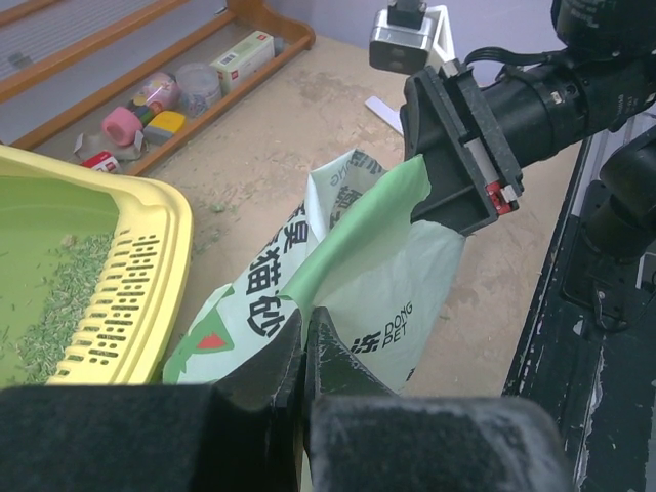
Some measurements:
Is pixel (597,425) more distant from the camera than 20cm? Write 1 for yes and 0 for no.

1

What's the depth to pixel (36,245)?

Looks like 45.7cm.

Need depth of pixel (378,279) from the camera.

That's 17.3cm.

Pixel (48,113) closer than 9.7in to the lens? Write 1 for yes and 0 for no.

0

